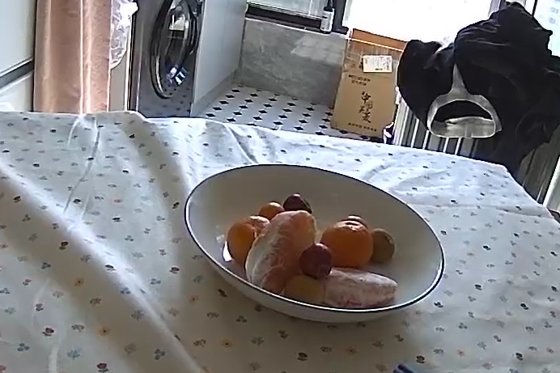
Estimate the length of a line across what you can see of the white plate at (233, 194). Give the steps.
True span ≈ 20.2 cm
Opposite edges: (185, 205), (437, 282)
Apparent span = √((437 - 185)² + (282 - 205)²) = 264 px
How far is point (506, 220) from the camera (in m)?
0.582
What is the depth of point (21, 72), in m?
1.303
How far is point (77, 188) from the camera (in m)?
0.542
